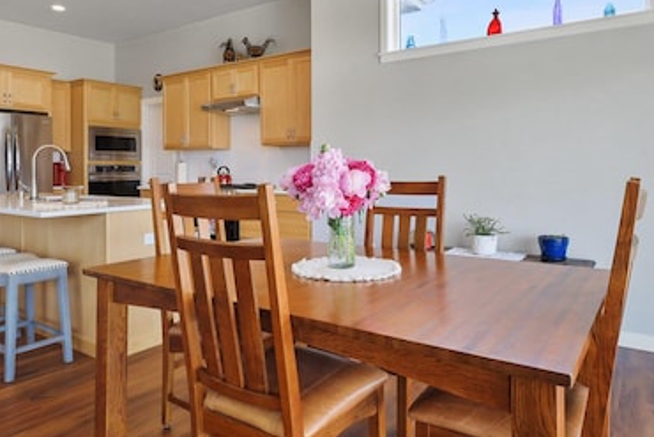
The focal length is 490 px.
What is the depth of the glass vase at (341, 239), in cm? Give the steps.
Endpoints: (341, 216), (341, 269)
True size ≈ 18.2 cm
Size in the image = 269 − 216 = 53 px
Distance from the camera = focal length × true size / size in the image = 490 × 18.2 / 53 = 168.3 cm
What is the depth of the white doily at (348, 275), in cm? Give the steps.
Endpoints: (291, 269), (402, 269)
True size ≈ 37.4 cm
Size in the image = 402 − 291 = 111 px
Distance from the camera = focal length × true size / size in the image = 490 × 37.4 / 111 = 165.1 cm
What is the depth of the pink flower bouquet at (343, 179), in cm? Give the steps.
Endpoints: (301, 211), (372, 163)
True size ≈ 27.4 cm
Size in the image = √((372 − 301)² + (211 − 163)²) = 86 px
Distance from the camera = focal length × true size / size in the image = 490 × 27.4 / 86 = 156.1 cm
